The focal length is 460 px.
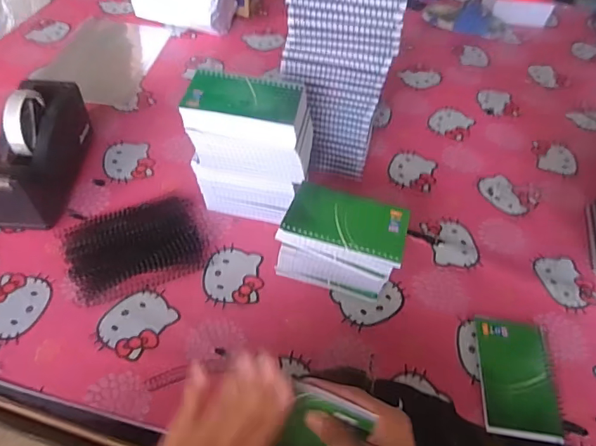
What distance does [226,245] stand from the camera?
615 mm

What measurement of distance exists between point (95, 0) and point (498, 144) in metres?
0.887

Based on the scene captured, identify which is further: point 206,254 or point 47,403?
point 206,254

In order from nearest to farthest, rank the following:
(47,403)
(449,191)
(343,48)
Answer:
(47,403) → (343,48) → (449,191)

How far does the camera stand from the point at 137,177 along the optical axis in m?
0.684

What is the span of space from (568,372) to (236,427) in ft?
1.318

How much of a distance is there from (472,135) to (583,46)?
1.546 feet

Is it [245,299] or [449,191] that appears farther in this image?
[449,191]

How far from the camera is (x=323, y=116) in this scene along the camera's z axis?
635 mm

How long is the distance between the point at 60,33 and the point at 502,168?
0.870 m

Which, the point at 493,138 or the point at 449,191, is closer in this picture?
the point at 449,191

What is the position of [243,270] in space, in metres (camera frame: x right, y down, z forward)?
(-0.070, 0.062, 0.593)

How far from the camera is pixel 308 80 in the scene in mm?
595

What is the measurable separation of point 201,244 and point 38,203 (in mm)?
209

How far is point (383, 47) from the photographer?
1.805 ft

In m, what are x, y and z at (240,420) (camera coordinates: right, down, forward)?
(-0.047, 0.163, 0.380)

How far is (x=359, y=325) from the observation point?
0.558 meters

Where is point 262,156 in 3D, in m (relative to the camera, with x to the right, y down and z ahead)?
(-0.043, -0.081, 0.557)

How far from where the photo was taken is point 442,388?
20.34 inches

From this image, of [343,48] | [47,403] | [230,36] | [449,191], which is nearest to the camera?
[47,403]

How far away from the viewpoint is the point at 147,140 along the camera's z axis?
73.1 centimetres

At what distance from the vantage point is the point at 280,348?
20.95 inches

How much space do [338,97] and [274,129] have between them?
0.439 ft
